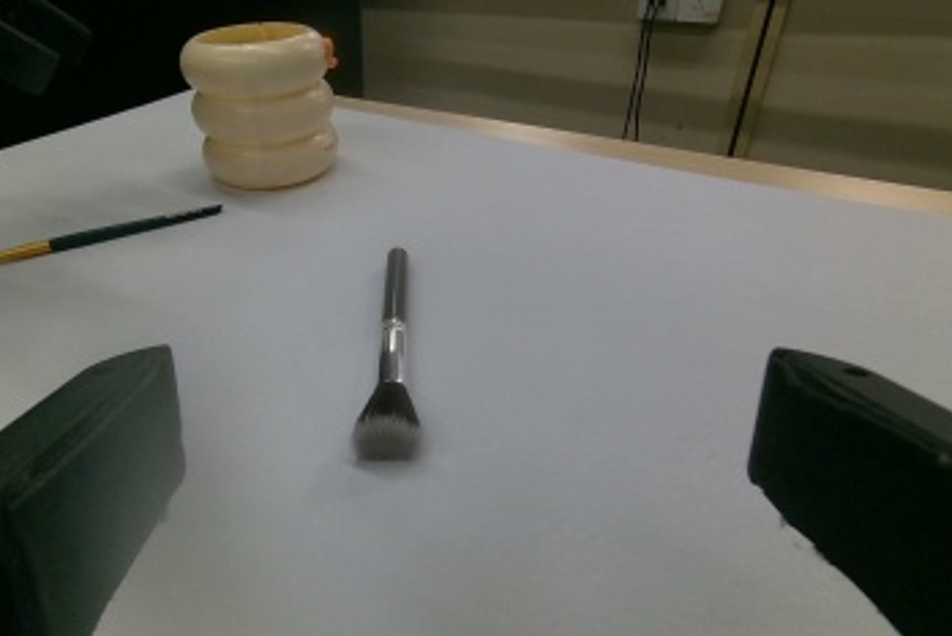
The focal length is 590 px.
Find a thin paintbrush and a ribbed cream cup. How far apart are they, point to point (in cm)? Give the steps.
Thin paintbrush: at (107, 236), depth ≈ 38.0 cm
Ribbed cream cup: at (255, 105), depth ≈ 39.4 cm
Difference across the image ≈ 12.8 cm
Depth difference = 39.4 − 38.0 = 1.4 cm
Total distance = √(difference across the image² + depth difference²) = √(12.8² + 1.4²) = 12.9 cm
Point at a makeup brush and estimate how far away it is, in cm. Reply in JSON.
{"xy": [388, 339], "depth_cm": 26.6}
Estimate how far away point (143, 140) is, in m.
0.544
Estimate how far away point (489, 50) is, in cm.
152.5
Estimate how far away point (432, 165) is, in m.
0.459
